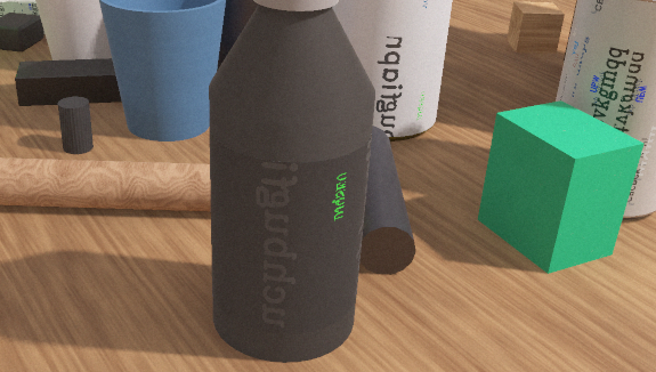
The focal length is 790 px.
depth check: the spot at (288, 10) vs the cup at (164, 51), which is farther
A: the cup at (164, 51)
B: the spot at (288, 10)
A
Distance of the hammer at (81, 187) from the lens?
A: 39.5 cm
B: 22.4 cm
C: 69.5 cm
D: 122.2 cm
A
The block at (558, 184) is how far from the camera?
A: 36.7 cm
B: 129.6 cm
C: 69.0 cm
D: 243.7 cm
A
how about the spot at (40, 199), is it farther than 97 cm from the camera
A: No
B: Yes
A
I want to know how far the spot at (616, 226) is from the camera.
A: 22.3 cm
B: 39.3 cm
B
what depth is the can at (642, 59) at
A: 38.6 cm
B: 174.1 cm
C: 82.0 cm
A
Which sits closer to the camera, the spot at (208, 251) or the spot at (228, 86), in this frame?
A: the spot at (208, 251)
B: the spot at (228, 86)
B
